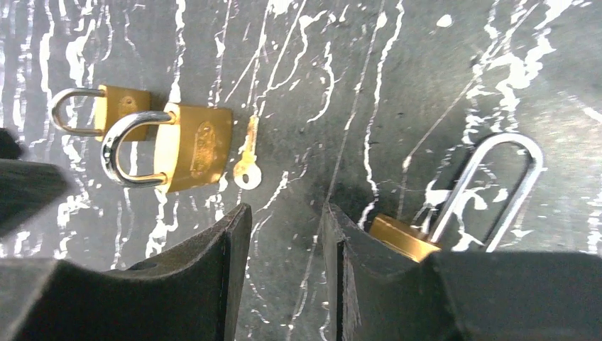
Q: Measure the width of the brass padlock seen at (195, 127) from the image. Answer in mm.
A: 46 mm
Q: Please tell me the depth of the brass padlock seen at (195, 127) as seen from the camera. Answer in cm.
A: 16.2 cm
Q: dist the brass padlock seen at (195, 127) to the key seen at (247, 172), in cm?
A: 4.0 cm
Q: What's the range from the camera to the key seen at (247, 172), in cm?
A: 18.5 cm
